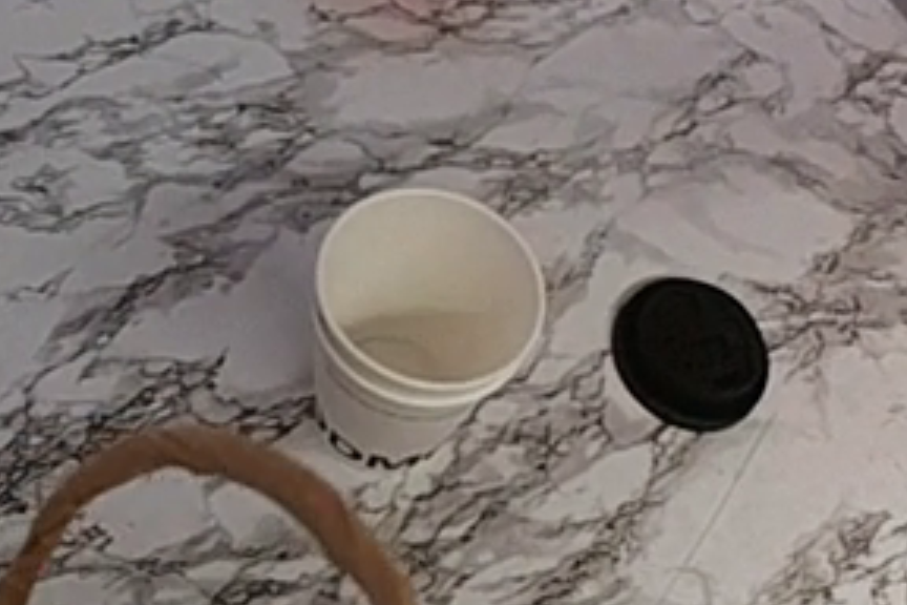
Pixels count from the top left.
Need depth of the black lid at 688,338 from the camera.
(A) 55 cm
(B) 89 cm
A
At what distance from the camera does the cup at 426,285 appear?
(A) 16 cm
(B) 10 cm
(C) 44 cm
(D) 27 cm
C
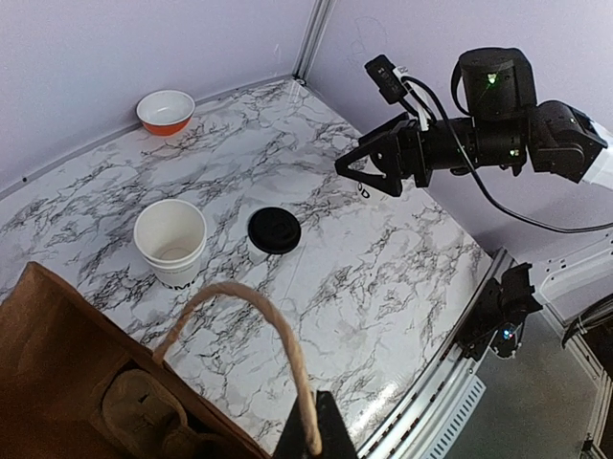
Need depth of the black lid at 273,229 from the camera.
(A) 28 cm
(B) 99 cm
(C) 15 cm
(D) 53 cm
D
At what distance from the camera does the cup at 170,227 appear?
(A) 20 cm
(B) 39 cm
B
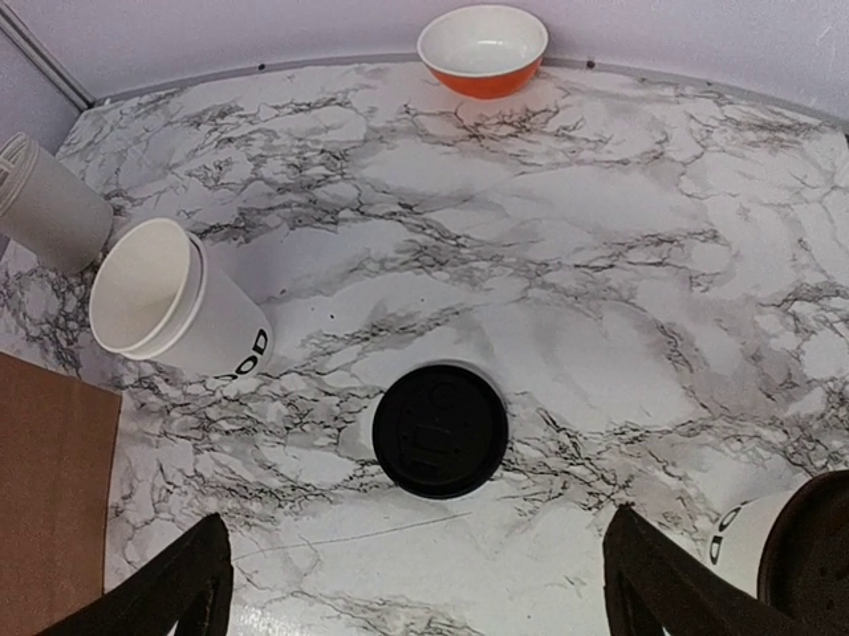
Need depth of the cup at 190,308 from the camera.
(A) 5 cm
(B) 24 cm
(C) 11 cm
B
At what distance from the camera does the black lid at 441,420 appear?
(A) 60 cm
(B) 28 cm
B
